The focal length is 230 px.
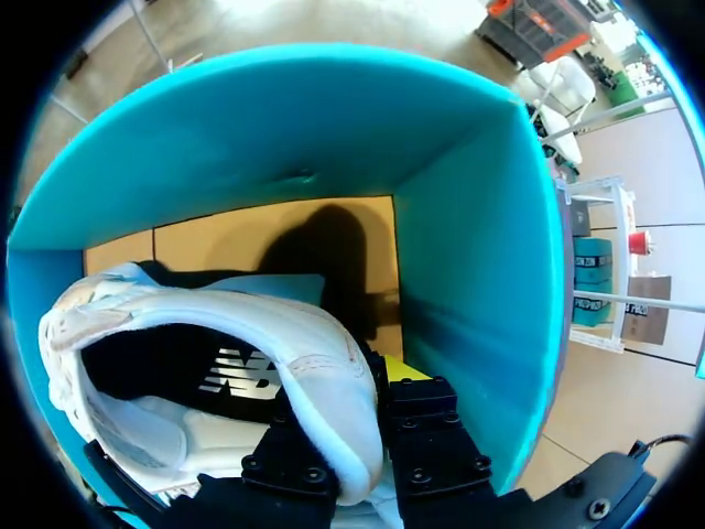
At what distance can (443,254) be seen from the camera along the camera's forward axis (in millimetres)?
120

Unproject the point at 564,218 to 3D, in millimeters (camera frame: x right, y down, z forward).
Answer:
(297, -79, 251)

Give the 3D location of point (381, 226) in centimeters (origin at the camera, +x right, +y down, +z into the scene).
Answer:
(1.1, -3.5, 18.1)

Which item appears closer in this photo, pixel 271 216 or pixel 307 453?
pixel 307 453

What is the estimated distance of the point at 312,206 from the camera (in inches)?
6.58

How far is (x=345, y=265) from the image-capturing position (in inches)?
6.91

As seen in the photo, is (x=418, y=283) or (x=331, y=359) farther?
(x=418, y=283)

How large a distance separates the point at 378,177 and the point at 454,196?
53mm

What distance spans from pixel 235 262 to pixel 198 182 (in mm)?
78

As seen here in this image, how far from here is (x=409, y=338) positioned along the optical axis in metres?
0.178

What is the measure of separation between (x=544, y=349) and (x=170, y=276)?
0.239 meters

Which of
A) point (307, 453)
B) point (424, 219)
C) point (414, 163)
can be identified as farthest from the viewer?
point (424, 219)

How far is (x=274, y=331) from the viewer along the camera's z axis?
7.6 centimetres

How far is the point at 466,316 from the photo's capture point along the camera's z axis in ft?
0.347

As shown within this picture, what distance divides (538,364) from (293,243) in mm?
165

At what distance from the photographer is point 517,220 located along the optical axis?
6.8 centimetres

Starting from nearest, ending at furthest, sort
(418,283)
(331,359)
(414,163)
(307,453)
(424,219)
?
(307,453), (331,359), (414,163), (424,219), (418,283)

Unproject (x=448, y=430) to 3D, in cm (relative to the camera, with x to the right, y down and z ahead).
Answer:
(2.8, 5.4, 6.2)

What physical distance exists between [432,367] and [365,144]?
0.139 m

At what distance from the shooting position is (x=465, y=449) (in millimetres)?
52

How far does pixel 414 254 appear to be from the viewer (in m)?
0.156

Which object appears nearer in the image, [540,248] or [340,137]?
[540,248]

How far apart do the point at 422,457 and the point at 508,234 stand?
81 mm
